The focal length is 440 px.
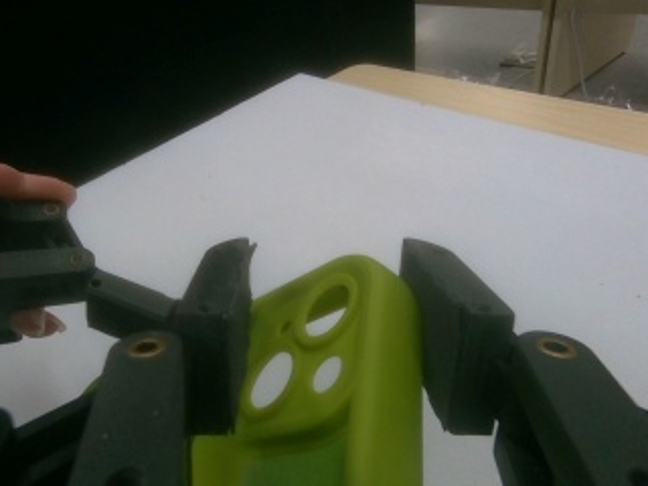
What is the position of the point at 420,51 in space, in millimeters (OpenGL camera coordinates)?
(486, 977, -2289)

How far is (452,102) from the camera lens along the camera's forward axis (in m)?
0.468

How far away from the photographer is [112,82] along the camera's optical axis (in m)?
0.819

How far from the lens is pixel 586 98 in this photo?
1641 millimetres

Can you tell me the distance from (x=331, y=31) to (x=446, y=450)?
1227 mm

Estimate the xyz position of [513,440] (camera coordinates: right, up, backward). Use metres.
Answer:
(0.030, -0.031, -0.072)

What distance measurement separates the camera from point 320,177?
0.372 meters

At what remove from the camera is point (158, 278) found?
0.309 meters

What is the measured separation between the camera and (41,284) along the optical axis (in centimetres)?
12.4

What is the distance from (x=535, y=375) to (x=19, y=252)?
13.7 centimetres

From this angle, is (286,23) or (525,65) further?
(525,65)

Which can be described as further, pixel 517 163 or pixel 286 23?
pixel 286 23

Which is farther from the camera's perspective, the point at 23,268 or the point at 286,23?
the point at 286,23

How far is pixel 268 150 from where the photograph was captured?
424 millimetres

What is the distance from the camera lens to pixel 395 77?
54.2 centimetres

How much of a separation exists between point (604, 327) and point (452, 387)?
0.619ft

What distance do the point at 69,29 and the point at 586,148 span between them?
0.811m
